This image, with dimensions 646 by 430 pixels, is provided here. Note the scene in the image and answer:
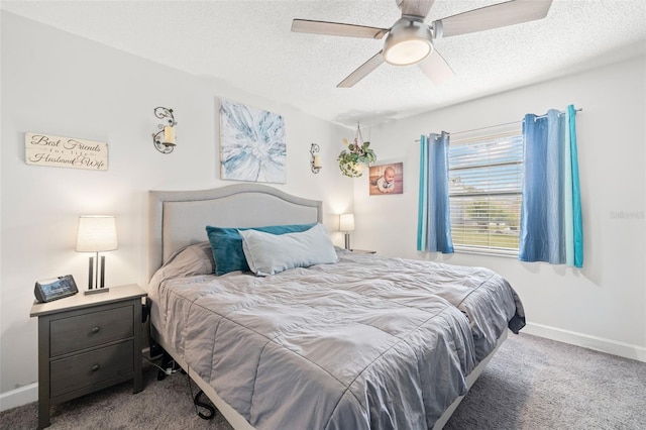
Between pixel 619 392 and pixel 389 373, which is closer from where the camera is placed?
pixel 389 373

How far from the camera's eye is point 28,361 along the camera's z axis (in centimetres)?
189

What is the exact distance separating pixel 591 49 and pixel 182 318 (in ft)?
11.7

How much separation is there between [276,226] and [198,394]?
1496 mm

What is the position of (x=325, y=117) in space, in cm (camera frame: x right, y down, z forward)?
(3, -131, 389)

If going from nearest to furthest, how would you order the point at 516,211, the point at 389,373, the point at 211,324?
the point at 389,373 → the point at 211,324 → the point at 516,211

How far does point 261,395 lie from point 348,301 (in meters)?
0.64

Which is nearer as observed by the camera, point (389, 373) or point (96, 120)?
point (389, 373)

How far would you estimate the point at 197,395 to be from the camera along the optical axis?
1864 millimetres

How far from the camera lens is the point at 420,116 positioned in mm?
3748

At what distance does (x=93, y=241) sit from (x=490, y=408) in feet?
8.99

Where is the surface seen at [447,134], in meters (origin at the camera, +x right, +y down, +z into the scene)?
(1.50, -0.96, 3.46)

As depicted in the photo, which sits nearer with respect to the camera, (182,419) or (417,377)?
(417,377)

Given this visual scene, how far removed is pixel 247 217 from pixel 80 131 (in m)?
1.44

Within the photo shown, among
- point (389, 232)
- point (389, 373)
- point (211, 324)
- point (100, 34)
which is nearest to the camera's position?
point (389, 373)

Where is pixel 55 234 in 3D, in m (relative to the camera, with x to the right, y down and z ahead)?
(-1.83, 0.13, 1.97)

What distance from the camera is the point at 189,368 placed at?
1660mm

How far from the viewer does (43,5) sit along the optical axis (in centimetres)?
179

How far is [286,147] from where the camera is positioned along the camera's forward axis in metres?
3.45

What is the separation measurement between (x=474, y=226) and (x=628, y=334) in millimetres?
1519

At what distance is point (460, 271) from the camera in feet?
7.25

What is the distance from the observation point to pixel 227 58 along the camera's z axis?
2.36 meters

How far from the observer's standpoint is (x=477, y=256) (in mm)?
3312
